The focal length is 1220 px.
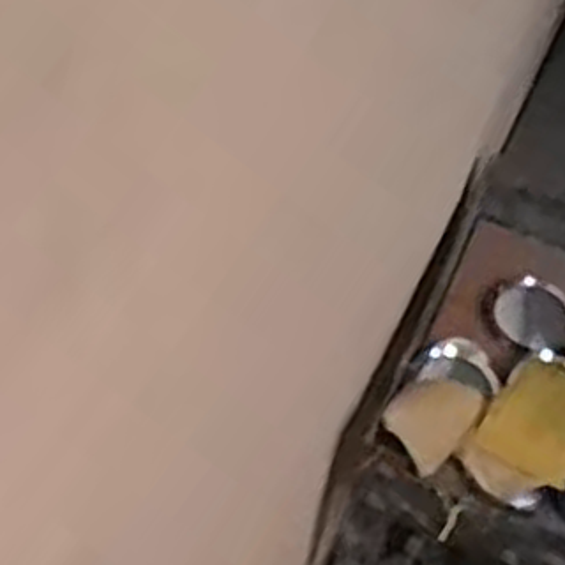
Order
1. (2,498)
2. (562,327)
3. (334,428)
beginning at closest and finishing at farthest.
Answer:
1. (2,498)
2. (334,428)
3. (562,327)

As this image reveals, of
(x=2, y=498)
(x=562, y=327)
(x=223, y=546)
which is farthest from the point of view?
(x=562, y=327)

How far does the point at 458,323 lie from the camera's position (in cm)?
98.0

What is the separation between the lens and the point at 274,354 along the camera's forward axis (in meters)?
0.658

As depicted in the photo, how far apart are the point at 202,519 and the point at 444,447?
0.267 meters

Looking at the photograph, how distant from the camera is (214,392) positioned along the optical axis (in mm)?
623

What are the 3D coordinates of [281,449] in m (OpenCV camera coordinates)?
(0.000, 0.096, 0.720)

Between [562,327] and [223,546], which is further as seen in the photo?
[562,327]

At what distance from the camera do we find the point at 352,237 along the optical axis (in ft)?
2.282

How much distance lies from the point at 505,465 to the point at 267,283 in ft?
1.009

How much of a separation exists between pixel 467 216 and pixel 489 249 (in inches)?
1.34

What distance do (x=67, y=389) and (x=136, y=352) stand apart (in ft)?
0.131

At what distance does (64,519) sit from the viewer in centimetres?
55.2

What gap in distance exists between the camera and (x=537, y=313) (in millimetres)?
984

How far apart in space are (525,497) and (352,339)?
0.194 m

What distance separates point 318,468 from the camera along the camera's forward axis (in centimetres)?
82.5

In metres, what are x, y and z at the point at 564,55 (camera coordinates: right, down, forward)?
(0.319, -0.257, 1.351)

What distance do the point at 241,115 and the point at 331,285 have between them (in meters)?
0.164

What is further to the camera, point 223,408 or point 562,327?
point 562,327

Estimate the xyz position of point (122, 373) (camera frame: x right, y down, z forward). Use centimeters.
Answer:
(-7.0, 4.0, 55.4)

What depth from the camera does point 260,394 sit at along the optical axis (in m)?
0.665

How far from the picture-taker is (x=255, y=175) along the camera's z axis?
1.892ft
